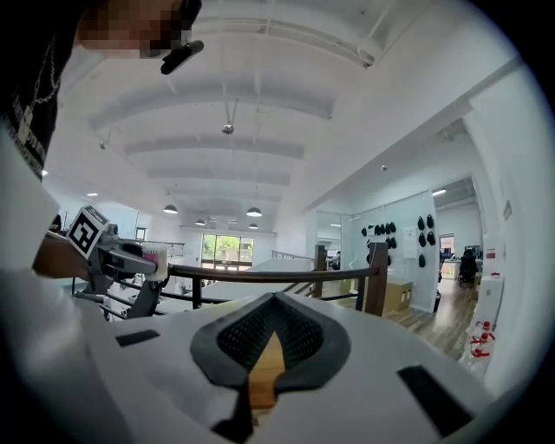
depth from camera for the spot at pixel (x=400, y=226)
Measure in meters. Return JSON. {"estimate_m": 2.298}
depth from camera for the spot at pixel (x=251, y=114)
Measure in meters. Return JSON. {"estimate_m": 2.149}
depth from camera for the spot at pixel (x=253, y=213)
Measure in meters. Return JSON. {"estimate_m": 4.106}
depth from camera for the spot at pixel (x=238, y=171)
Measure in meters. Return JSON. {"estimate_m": 3.993}
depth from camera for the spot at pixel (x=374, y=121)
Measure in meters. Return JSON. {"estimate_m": 1.033}
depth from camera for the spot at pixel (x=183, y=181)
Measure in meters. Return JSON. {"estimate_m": 4.155}
